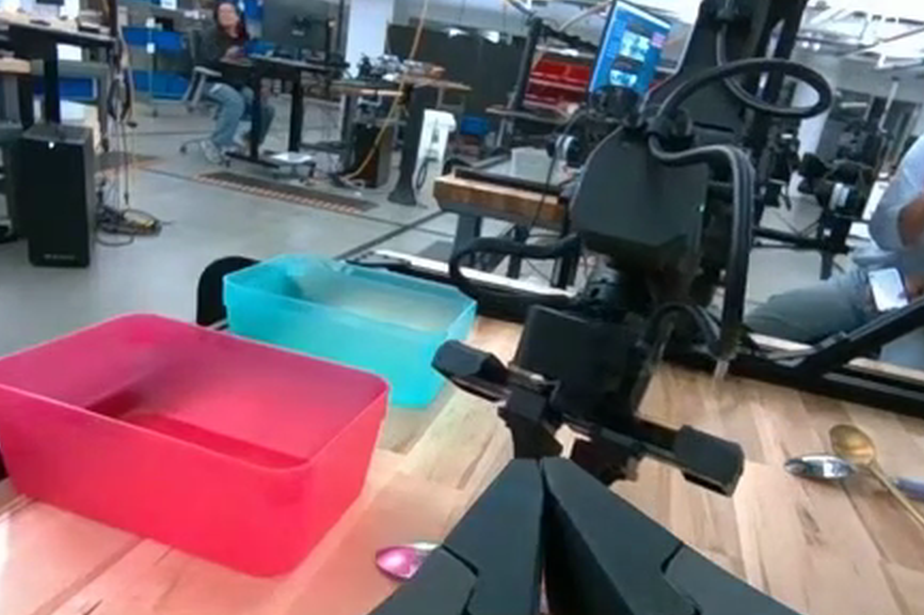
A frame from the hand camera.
[request] Which side edge of the image is the glossy pink bin near (201, 479) close to, right or left?
A. right B. left
[reply] B.
[request] Would the centre of the photo get closer to the glossy pink bin near (201, 479) if the glossy pink bin near (201, 479) were nudged slightly leftward?
A. yes B. no
[reply] B.
